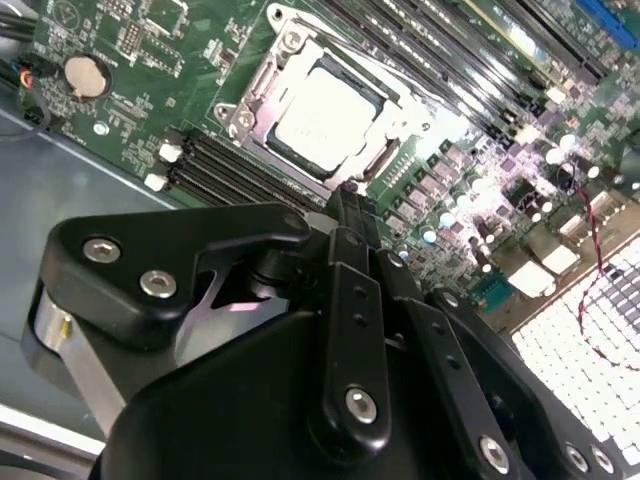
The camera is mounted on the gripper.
Figure out whether the spot at pixel (503, 414) or the spot at pixel (166, 90) is nearer the camera. Answer in a sentence.
Of the two, the spot at pixel (166, 90) and the spot at pixel (503, 414), the one nearest the camera is the spot at pixel (503, 414).
camera to the spot at pixel (124, 180) distance pls
[millimeters] Answer in a sentence.
In this image, the depth of the spot at pixel (124, 180) is roughly 227 millimeters.
In terms of distance to the camera, which is greater: the spot at pixel (114, 322) or the spot at pixel (416, 293)? Answer in a sentence.
Of the spot at pixel (114, 322) and the spot at pixel (416, 293), the one farther from the camera is the spot at pixel (416, 293).
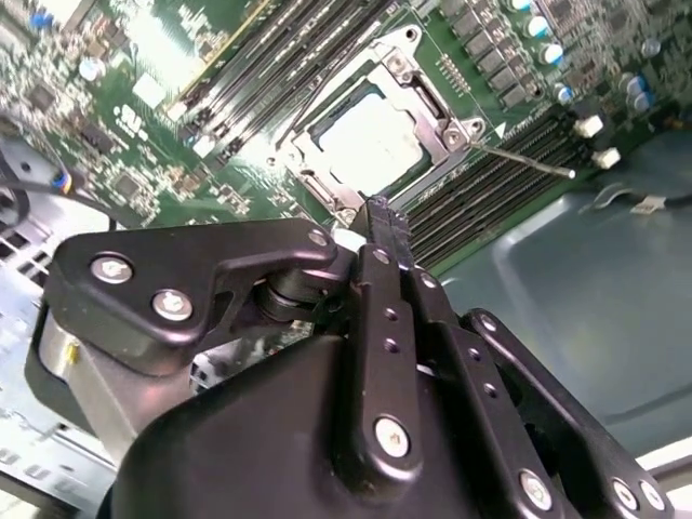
Figure out whether the spot at pixel (244, 407) or the spot at pixel (576, 390) is nearer the camera. Answer in a sentence.
Of the two, the spot at pixel (576, 390) and the spot at pixel (244, 407), the one nearest the camera is the spot at pixel (244, 407).
camera to the spot at pixel (75, 161) distance pls
[millimeters] Answer in a sentence.
In this image, the depth of the spot at pixel (75, 161) is roughly 237 millimeters.
In terms of distance to the camera, which is greater: the spot at pixel (549, 380) or the spot at pixel (408, 451)? Answer in a sentence.
Of the spot at pixel (549, 380) and the spot at pixel (408, 451), the one farther from the camera is the spot at pixel (549, 380).
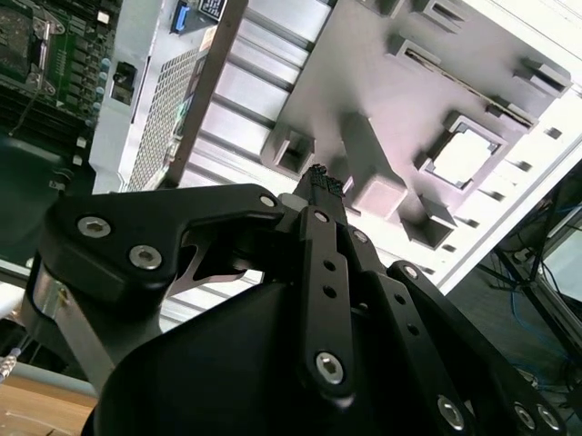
Figure out whether the spot at pixel (495, 317) or the spot at pixel (166, 172) is nearer the camera. Answer in a sentence.
Of the two, the spot at pixel (166, 172) and the spot at pixel (495, 317), the one nearest the camera is the spot at pixel (166, 172).
camera to the spot at pixel (557, 24) distance pls
[millimeters] Answer in a sentence.
In this image, the depth of the spot at pixel (557, 24) is roughly 300 millimeters.
In terms of distance to the camera, which is greater: the spot at pixel (479, 195) or the spot at pixel (273, 352)? Answer in a sentence.
Of the spot at pixel (479, 195) and the spot at pixel (273, 352), the one farther from the camera is the spot at pixel (479, 195).
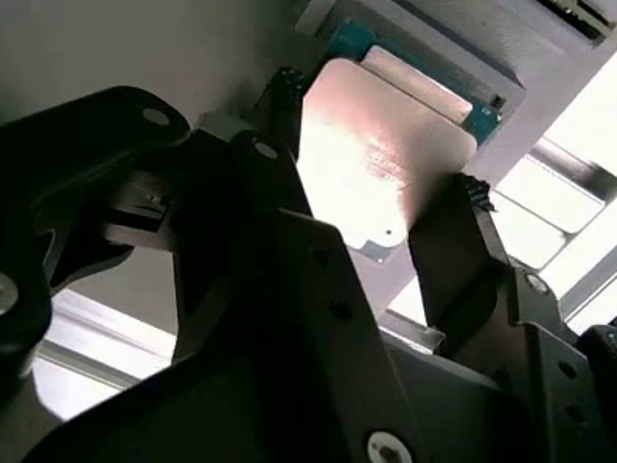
Figure out whether the spot at pixel (305, 81) or the spot at pixel (59, 201) is nearer the camera. Answer in a sentence.
Of the two, the spot at pixel (59, 201) and the spot at pixel (305, 81), the one nearest the camera is the spot at pixel (59, 201).
camera to the spot at pixel (159, 224) distance pls
[millimeters] Answer in a sentence.
In this image, the depth of the spot at pixel (159, 224) is roughly 107 millimeters.
In terms of distance to the camera, which is greater: the spot at pixel (50, 396) or the spot at pixel (381, 295)? Answer in a sentence.
Of the spot at pixel (50, 396) and the spot at pixel (381, 295), the one farther from the camera is the spot at pixel (50, 396).
